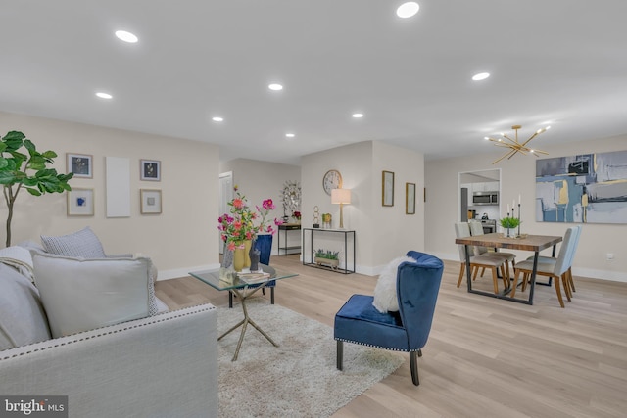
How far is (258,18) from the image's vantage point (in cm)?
179

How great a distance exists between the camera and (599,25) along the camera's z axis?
1846 millimetres

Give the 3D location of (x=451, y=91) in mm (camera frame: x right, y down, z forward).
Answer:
(1414, -1208, 2885)

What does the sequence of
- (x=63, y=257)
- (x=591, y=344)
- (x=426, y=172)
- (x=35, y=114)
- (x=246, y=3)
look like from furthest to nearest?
(x=426, y=172) > (x=35, y=114) > (x=591, y=344) > (x=246, y=3) > (x=63, y=257)

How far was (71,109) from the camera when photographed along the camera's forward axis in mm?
3383

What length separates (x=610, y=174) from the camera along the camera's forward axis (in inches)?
180

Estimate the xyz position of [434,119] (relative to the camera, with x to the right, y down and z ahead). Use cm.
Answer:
(164, -121, 380)

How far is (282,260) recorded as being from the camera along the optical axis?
6.48m

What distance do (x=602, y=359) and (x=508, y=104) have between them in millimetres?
2598

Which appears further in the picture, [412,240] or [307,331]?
[412,240]

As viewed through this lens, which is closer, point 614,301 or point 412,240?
point 614,301

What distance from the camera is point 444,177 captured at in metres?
6.65

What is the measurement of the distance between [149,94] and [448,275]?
16.9 ft

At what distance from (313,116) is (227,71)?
1.42 meters

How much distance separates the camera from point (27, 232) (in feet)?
11.9

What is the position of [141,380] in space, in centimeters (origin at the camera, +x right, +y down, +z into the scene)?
(-67, 67, 110)

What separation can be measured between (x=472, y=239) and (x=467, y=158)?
3154mm

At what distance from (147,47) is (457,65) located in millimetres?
2462

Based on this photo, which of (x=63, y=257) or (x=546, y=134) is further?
(x=546, y=134)

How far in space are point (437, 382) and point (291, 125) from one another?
11.2ft

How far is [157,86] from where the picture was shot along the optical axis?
278 centimetres

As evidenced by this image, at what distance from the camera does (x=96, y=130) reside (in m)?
4.06

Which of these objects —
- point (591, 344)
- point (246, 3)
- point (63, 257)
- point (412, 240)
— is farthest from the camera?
point (412, 240)
